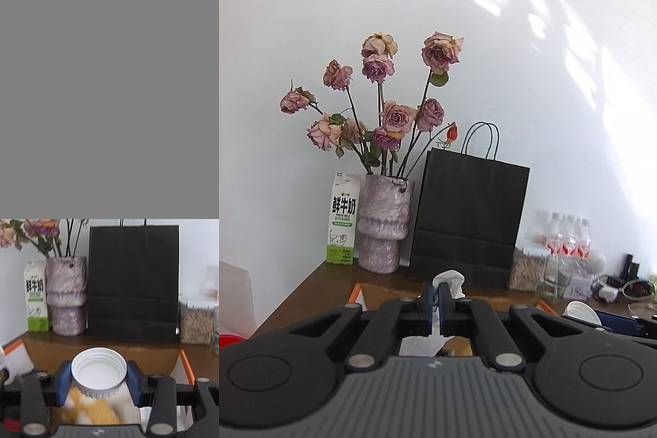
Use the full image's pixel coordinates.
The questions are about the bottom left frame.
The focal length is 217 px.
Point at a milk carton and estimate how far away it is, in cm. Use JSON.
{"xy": [36, 299], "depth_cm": 68.0}
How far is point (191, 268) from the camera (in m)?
0.617
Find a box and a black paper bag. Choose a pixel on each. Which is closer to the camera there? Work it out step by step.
Box: pixel (185, 360), depth ≈ 33.1 cm
Black paper bag: pixel (134, 279), depth ≈ 57.1 cm
Depths: 33.1 < 57.1
Answer: box
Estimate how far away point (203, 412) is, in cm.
6.6
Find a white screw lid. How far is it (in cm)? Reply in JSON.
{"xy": [99, 370], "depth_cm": 14.3}
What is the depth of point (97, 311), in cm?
61.5
